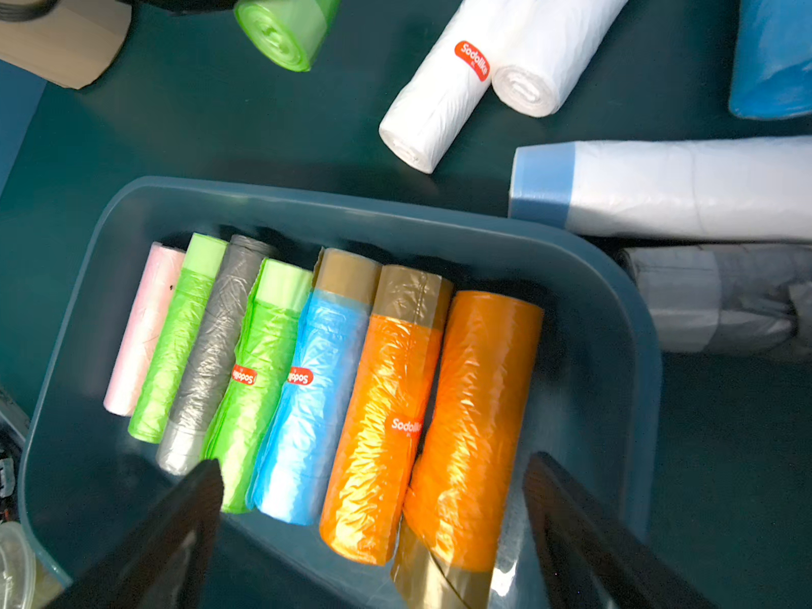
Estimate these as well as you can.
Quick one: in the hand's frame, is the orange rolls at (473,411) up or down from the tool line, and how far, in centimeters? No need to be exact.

4 cm down

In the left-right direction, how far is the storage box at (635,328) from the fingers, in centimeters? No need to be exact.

10 cm right

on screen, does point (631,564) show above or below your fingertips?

Below

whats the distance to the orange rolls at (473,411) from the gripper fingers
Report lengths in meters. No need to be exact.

About 0.09 m

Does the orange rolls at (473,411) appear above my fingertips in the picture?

Yes

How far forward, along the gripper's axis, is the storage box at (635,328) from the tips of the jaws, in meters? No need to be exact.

About 0.05 m

